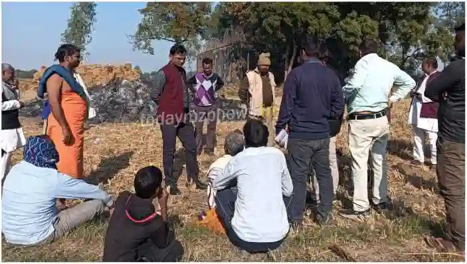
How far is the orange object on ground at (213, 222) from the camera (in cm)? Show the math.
Opposite edges: (211, 208), (223, 233)
Physical size ≈ 27.7 cm
Size in pixels = √((223 - 211)² + (233 - 208)²) = 28 px
Focal length ≈ 430 px
Depth = focal length · physical size / size in pixels = 430 · 27.7 / 28 = 425.4 cm
